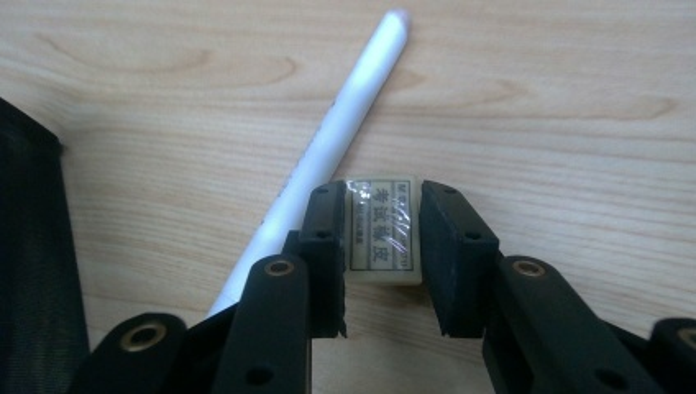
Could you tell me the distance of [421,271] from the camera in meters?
0.091

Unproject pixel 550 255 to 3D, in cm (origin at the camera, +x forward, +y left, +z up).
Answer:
(10.7, -6.1, -1.8)

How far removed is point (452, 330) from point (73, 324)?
12.3cm

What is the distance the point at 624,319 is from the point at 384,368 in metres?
0.068

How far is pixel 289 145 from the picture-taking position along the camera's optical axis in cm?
13.4

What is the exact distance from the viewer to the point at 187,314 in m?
0.117

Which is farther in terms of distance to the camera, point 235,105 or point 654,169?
point 235,105

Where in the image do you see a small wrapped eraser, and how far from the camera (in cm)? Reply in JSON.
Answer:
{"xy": [381, 229], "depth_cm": 9.1}

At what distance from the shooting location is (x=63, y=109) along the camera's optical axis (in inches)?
6.19

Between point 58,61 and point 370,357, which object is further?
point 58,61

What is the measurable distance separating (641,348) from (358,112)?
9.6 centimetres

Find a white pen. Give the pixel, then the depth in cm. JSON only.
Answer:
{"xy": [329, 148], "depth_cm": 11.9}

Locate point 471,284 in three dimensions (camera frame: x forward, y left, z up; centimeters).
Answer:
(7.4, -2.6, -1.8)

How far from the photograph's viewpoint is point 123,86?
0.157 meters

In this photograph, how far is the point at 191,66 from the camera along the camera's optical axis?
0.507ft

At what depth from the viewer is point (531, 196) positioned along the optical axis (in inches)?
4.49

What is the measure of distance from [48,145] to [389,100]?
5.53 inches

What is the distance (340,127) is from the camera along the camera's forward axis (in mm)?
121

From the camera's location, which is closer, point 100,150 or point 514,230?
point 514,230
